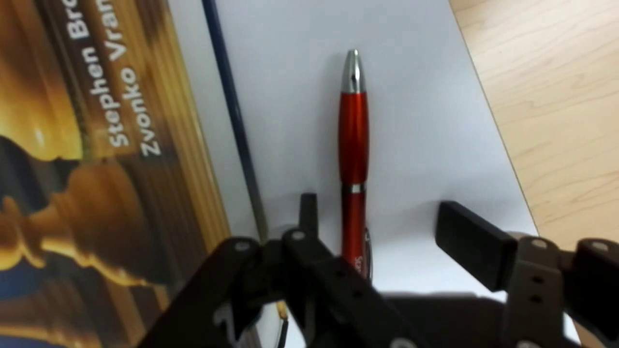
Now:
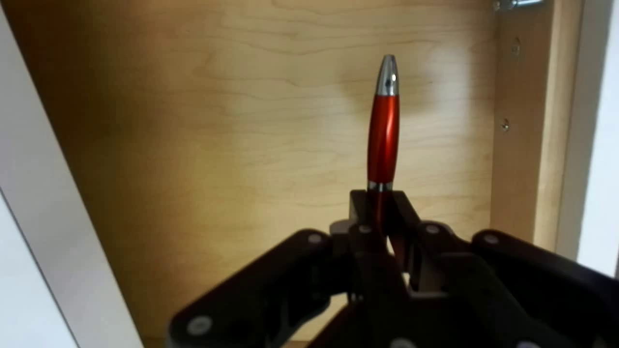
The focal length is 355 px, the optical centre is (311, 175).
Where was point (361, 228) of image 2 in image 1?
on the gripper
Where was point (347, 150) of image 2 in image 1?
out of view
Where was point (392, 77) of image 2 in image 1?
moved
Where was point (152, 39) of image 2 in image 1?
out of view
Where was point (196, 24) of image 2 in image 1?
out of view
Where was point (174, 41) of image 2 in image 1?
out of view
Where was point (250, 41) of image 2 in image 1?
out of view
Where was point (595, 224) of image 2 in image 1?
out of view
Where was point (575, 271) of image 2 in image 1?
on the gripper
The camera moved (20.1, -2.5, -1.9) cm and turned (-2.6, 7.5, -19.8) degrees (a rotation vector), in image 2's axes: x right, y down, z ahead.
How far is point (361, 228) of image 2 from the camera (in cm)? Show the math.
Same point in image 1: it moves with the camera, so can't triangulate
Estimated depth: about 12.9 cm
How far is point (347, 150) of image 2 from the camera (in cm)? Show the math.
Same point in image 1: out of view, so can't triangulate
Estimated depth: about 29.5 cm
